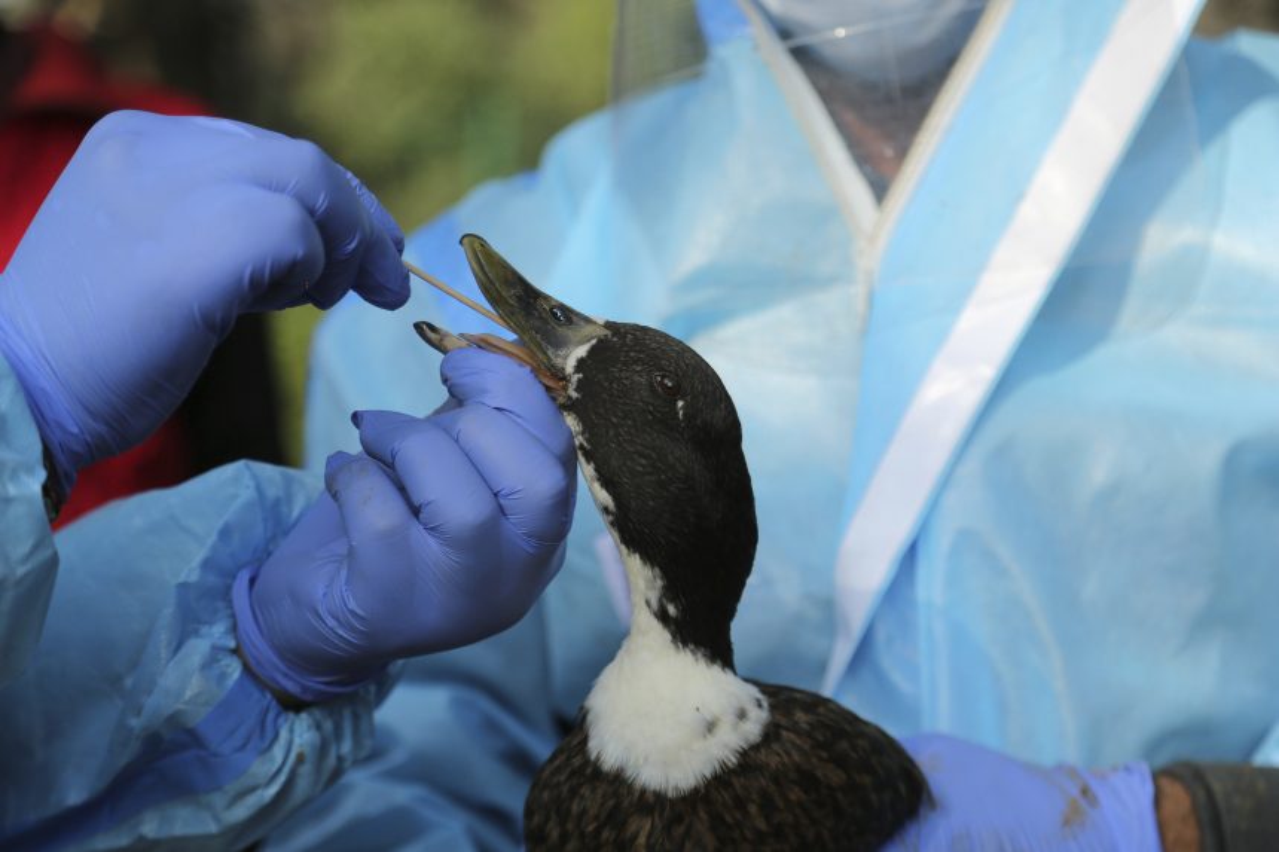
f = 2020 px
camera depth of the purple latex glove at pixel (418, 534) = 692 millimeters
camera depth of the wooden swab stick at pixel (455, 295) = 711 millimeters
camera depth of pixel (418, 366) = 937 millimeters
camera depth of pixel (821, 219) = 894 millimeters
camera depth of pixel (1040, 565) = 838 millimeters
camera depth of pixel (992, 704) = 838 millimeters
